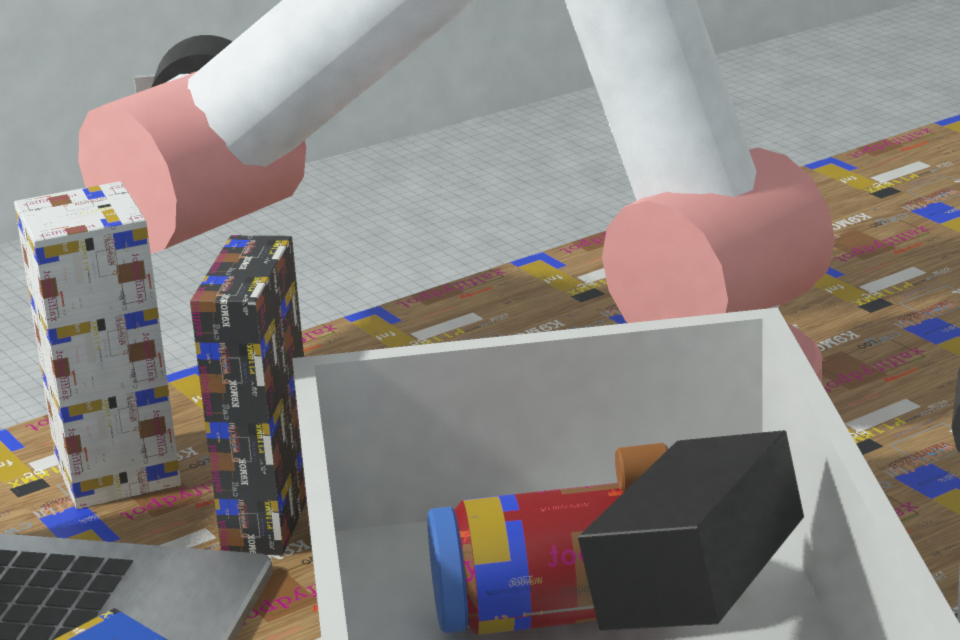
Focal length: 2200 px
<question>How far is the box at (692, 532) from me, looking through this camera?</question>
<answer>Around 1.08m.</answer>
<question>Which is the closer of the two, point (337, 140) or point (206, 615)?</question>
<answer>That's point (206, 615).</answer>
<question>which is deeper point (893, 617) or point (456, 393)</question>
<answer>Probably point (456, 393).</answer>
